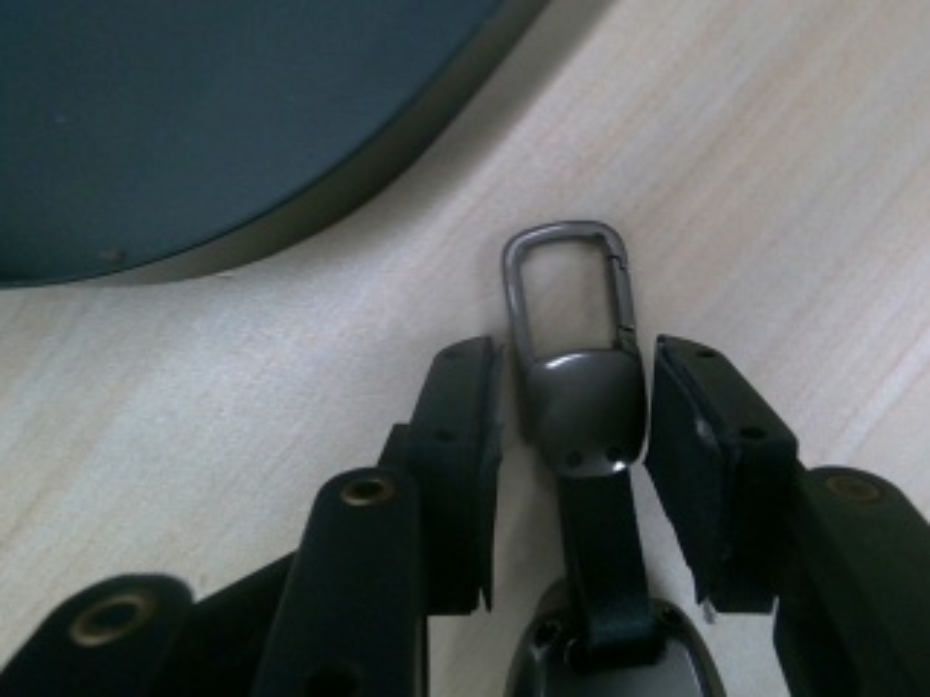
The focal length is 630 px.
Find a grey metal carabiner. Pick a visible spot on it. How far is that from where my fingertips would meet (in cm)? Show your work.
Where the fingertips would meet: pixel (568, 390), depth ≈ 11.4 cm
Grey metal carabiner: pixel (585, 384), depth ≈ 8.8 cm
Ahead = object depth - fingertip depth = 8.8 - 11.4 = -2.6 cm
Right of the fingertips ≈ 0.0 cm
Down from the fingertips ≈ -0.2 cm
Distance = √(ahead² + right² + down²) = √((-2.6)² + 0.0² + (-0.2)²) = 2.6 cm
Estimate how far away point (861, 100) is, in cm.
11.4
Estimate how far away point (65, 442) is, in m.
0.11
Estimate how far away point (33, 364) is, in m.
0.10
